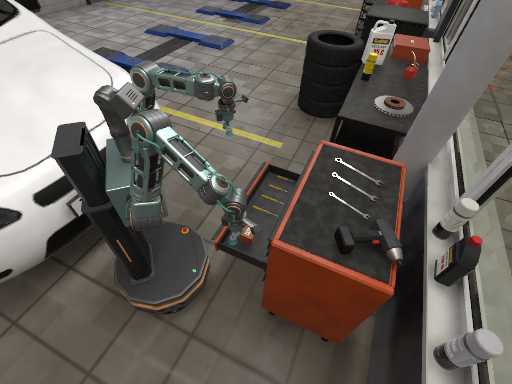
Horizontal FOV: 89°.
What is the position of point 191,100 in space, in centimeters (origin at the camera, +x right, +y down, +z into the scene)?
(-84.9, -120.5, 343.6)

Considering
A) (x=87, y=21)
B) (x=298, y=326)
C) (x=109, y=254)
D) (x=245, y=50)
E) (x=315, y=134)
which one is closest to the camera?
(x=298, y=326)

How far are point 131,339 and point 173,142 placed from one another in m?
1.38

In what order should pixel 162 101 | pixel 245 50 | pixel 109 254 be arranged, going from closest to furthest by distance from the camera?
pixel 109 254 < pixel 162 101 < pixel 245 50

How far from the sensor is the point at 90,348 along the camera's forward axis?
1502 mm

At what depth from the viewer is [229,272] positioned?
1.85 meters

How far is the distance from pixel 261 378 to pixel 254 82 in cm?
359.3

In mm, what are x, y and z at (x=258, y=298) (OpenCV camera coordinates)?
(17, 708, 1735)

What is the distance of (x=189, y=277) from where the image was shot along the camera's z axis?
5.082ft

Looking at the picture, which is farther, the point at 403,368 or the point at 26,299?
the point at 26,299

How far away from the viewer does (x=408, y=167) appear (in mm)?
1463

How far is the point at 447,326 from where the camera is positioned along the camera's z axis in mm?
859

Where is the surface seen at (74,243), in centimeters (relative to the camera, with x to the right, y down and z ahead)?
(-135.7, 38.5, 195.1)

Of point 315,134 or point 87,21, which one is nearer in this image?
point 315,134

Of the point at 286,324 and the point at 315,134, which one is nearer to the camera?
the point at 286,324

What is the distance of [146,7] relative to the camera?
20.737 feet

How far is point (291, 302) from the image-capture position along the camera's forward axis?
1323 millimetres

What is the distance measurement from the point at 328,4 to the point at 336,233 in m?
8.45

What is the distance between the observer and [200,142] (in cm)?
284.1

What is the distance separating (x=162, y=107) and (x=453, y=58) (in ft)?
9.88

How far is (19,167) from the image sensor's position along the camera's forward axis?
1.27 meters

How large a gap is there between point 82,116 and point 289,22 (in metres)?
5.91

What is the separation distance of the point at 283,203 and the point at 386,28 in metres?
1.76
